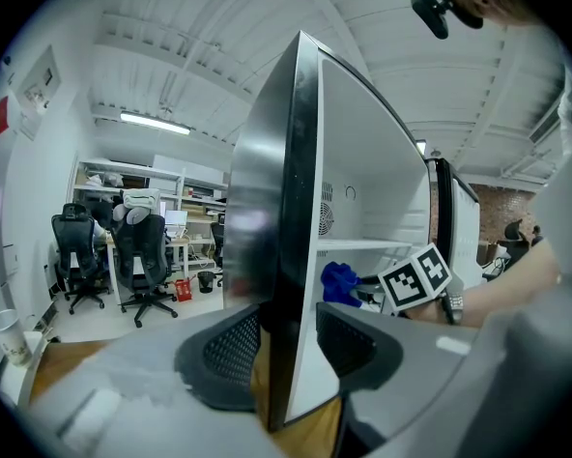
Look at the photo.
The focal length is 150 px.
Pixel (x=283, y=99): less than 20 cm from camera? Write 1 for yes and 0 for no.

1

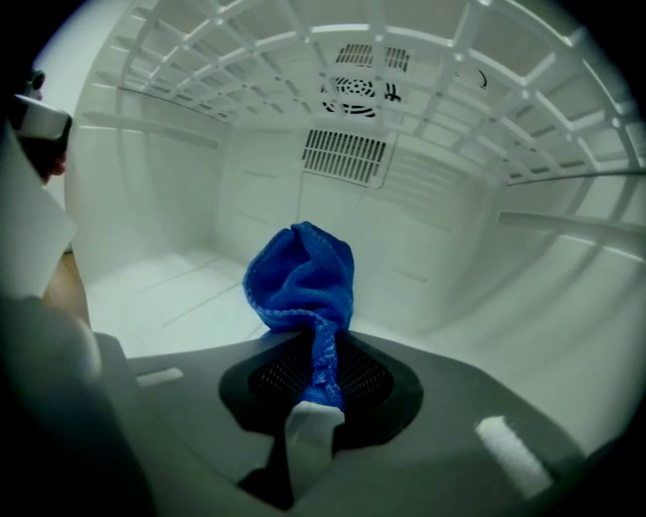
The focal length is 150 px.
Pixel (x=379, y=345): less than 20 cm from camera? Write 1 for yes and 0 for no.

1

